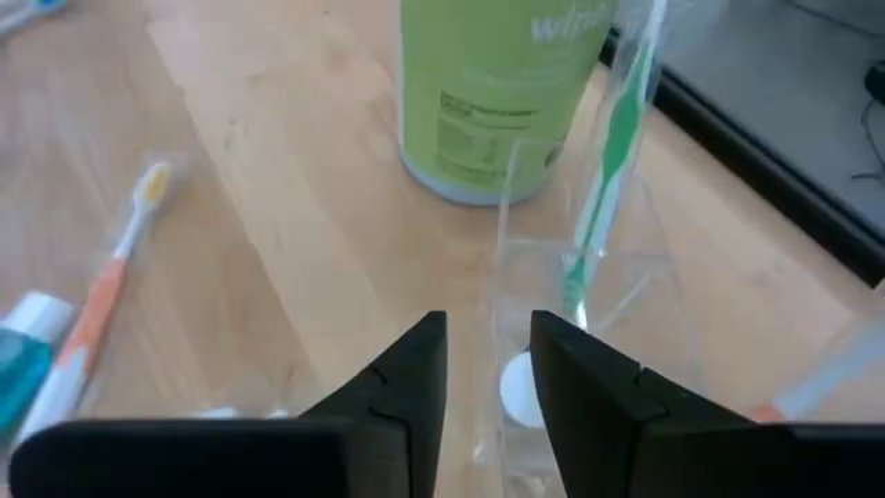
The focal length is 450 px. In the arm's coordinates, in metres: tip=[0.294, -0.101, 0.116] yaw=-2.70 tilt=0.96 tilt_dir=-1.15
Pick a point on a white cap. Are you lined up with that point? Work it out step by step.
White cap: pixel (42, 316)
Going straight down, the gripper lands at: (460, 435)
Gap right in the picture ≈ -0.196 m
Gap up in the picture ≈ 0.045 m
Picture right, in the arm's axes = (cos(yaw), sin(yaw)) = (cos(-2.70), sin(-2.70)) = (-0.904, -0.427)
Picture up, in the arm's axes = (-sin(yaw), cos(yaw)) = (0.427, -0.904)
Move = gap right * picture right + gap up * picture up = -0.196 * (-0.904, -0.427) + 0.045 * (0.427, -0.904) = (0.196, 0.043) m
New position = tip + move = (0.294, -0.101) + (0.196, 0.043) = (0.490, -0.058) m
Distance to move = sqrt(0.196^2 + 0.043^2) = 0.201 m
Lined up (within 0.02 m)? 0.201 >= 0.02, so no
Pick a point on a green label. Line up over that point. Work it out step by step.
Green label: pixel (499, 54)
Going straight down, the gripper lands at: (460, 435)
Gap right in the picture ≈ 0.012 m
Gap up in the picture ≈ 0.125 m
Picture right, in the arm's axes = (cos(yaw), sin(yaw)) = (cos(-2.70), sin(-2.70)) = (-0.904, -0.427)
Picture up, in the arm's axes = (-sin(yaw), cos(yaw)) = (0.427, -0.904)
Move = gap right * picture right + gap up * picture up = 0.012 * (-0.904, -0.427) + 0.125 * (0.427, -0.904) = (0.043, -0.118) m
New position = tip + move = (0.294, -0.101) + (0.043, -0.118) = (0.337, -0.219) m
Distance to move = sqrt(0.043^2 + (-0.118)^2) = 0.126 m
Lined up before the move (within 0.02 m)? 0.126 >= 0.02, so no
